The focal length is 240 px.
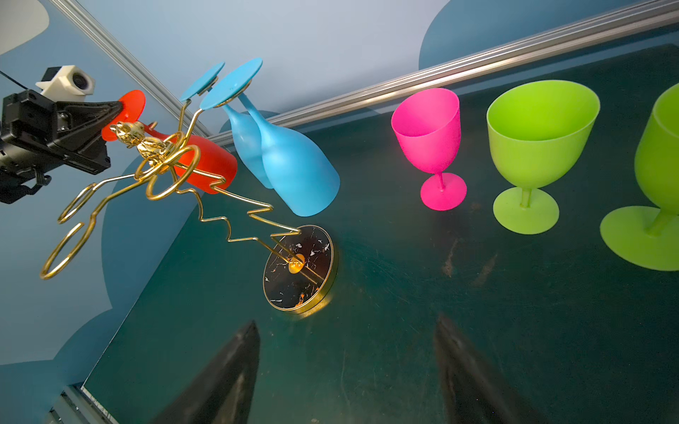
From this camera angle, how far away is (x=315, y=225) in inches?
20.01

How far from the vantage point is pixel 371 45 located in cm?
52.0

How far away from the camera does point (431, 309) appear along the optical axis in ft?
1.06

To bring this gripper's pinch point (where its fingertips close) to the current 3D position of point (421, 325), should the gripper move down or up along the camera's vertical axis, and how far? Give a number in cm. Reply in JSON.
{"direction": "down", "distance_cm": 11.3}

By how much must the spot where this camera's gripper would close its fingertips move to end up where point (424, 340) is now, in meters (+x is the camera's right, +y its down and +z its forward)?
(0.108, 0.125, 0.214)

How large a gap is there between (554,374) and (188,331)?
606 mm

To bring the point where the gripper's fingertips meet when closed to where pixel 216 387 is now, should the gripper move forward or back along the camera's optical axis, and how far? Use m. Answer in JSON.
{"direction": "back", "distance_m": 0.028}

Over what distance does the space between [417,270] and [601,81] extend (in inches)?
16.95

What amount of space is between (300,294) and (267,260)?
0.470 ft

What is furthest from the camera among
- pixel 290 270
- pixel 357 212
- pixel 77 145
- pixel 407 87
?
pixel 407 87

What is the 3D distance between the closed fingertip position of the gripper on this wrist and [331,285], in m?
0.33

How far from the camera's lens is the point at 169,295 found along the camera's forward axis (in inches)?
23.74

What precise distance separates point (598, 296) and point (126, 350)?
2.863ft

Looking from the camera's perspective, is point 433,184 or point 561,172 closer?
point 561,172

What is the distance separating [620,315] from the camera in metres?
0.24

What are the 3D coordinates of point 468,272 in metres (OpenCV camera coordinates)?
(0.175, 0.100, 0.328)

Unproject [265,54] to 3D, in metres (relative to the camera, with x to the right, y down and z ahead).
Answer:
(-0.188, -0.324, 0.589)

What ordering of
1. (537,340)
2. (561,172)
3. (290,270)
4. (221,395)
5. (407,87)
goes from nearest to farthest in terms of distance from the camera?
(221,395) → (561,172) → (537,340) → (290,270) → (407,87)

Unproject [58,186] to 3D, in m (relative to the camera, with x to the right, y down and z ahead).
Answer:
(-0.705, -0.017, 0.596)

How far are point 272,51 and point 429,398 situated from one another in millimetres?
680

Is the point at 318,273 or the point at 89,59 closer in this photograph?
the point at 318,273

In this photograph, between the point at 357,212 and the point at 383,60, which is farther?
the point at 383,60

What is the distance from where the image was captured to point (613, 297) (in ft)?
0.83

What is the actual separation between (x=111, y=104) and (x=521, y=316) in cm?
58.5

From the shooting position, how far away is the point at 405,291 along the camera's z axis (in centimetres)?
35.2

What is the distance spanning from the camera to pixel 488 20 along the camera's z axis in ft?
1.45

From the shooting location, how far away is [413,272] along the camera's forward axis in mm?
362
